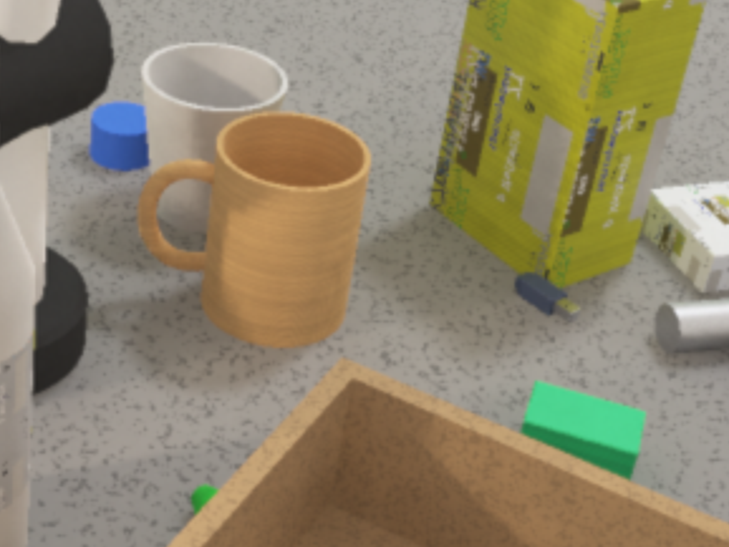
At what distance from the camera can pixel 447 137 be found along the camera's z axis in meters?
0.867

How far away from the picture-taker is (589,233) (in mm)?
830

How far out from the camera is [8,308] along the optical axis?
529 mm

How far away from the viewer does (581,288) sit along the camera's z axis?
2.777 feet

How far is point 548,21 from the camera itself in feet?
2.551

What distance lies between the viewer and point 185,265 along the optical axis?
2.520ft
